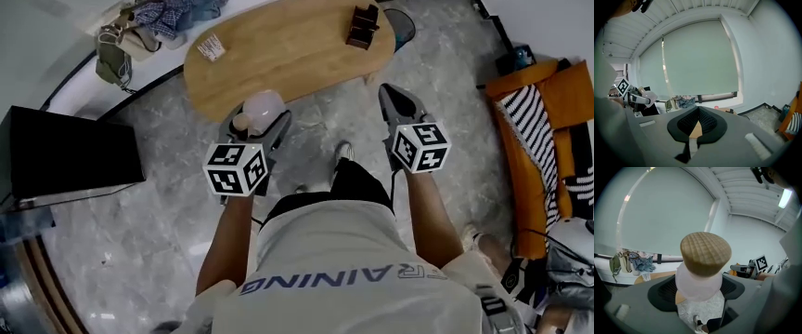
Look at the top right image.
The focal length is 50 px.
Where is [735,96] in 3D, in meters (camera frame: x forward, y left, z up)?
(1.006, -0.911, -0.348)

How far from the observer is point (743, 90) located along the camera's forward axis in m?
0.758

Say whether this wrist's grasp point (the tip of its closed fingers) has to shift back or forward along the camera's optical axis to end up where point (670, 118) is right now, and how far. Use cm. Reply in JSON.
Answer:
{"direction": "back", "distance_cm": 5.3}

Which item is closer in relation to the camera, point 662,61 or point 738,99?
point 738,99

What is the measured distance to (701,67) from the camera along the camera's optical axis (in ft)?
3.231

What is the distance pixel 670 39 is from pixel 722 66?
1.511 meters

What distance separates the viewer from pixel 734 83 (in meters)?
0.886

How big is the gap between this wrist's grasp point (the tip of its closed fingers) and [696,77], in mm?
949

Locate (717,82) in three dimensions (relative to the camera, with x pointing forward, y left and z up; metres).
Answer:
(0.961, -0.389, 0.001)

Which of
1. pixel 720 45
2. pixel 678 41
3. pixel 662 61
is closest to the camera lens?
pixel 720 45

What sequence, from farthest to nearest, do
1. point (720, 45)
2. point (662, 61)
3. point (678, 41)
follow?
point (662, 61) > point (678, 41) > point (720, 45)

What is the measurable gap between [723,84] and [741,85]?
1.250 feet

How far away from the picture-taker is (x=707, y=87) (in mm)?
1020

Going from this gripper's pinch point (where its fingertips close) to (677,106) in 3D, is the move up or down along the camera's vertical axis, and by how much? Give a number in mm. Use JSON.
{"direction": "down", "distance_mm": 415}

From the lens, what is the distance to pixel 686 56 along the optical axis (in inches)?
39.53

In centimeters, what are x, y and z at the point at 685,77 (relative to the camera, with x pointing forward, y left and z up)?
(108.9, 28.9, 10.5)

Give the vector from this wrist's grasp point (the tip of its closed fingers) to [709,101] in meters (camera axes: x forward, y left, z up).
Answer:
(1.054, -0.280, -0.414)

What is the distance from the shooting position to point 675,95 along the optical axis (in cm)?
122.5

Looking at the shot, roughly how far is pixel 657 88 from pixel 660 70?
598 millimetres

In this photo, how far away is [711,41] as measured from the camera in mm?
857

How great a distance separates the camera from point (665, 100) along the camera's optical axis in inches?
55.51

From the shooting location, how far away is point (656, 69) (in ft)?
3.975

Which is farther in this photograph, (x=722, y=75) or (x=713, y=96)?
(x=713, y=96)

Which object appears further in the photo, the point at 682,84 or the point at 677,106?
the point at 682,84

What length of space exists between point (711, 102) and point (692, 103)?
0.456m

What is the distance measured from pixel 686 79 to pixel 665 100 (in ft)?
3.478

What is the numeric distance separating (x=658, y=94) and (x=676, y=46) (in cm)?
156.4
